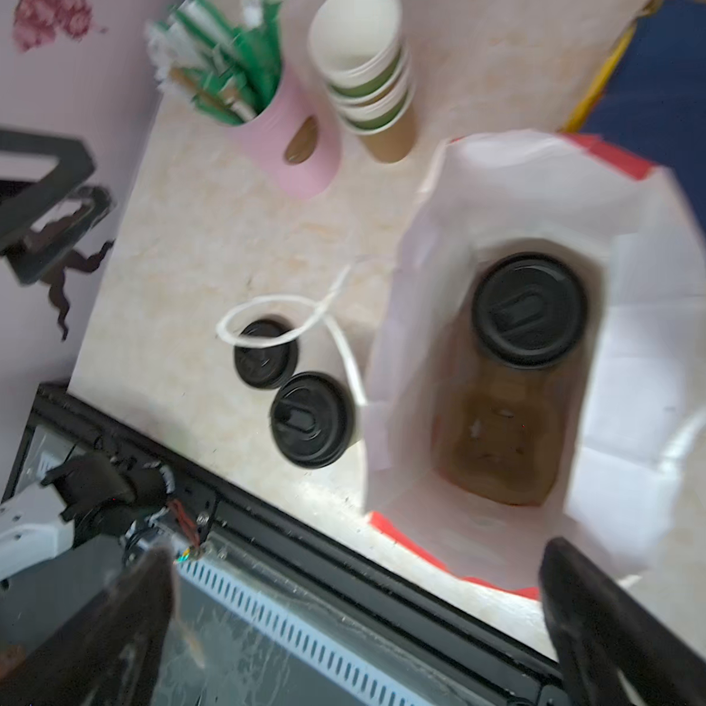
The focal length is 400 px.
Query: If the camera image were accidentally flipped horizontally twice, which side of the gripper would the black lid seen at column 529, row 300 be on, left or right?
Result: right
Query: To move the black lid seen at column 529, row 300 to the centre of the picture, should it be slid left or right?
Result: left
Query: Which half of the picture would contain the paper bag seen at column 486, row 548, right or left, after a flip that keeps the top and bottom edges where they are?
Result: left
